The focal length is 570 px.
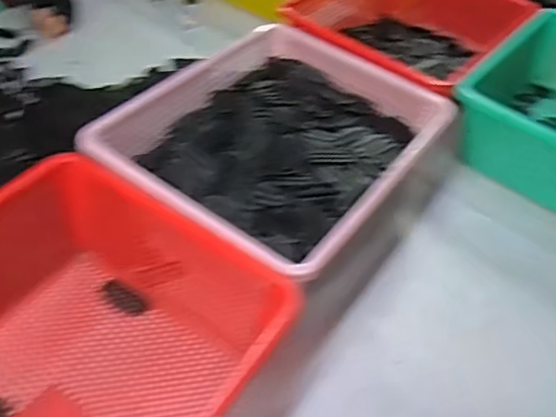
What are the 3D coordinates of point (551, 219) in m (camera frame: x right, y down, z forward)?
(0.379, 0.015, 0.790)

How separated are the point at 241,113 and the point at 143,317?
304 millimetres

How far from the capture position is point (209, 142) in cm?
72.7

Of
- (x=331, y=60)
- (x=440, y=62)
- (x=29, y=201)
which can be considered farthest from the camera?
(x=440, y=62)

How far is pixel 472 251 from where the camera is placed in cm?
72.1

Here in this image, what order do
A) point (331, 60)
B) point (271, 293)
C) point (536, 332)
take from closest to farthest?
point (271, 293)
point (536, 332)
point (331, 60)

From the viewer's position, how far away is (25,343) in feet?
1.94

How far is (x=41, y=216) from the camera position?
0.61 metres

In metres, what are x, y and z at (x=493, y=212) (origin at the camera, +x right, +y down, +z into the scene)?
(0.290, 0.006, 0.769)

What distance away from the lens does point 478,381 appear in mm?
621

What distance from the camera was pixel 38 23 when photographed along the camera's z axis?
3.370ft

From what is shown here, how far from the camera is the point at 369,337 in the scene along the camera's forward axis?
25.76 inches

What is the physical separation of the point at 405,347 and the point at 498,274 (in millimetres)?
156

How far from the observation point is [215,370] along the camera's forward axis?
23.26 inches

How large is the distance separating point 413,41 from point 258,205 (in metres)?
0.58

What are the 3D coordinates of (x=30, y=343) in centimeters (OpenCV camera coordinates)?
(-25.7, 14.0, 59.2)

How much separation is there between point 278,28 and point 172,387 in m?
0.56

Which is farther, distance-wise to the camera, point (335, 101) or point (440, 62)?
point (440, 62)

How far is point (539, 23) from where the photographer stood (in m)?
0.94

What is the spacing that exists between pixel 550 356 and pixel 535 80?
1.964 ft

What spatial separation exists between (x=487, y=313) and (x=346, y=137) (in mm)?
283

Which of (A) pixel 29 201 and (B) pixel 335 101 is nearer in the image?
(A) pixel 29 201

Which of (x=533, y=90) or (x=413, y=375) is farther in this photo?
(x=533, y=90)
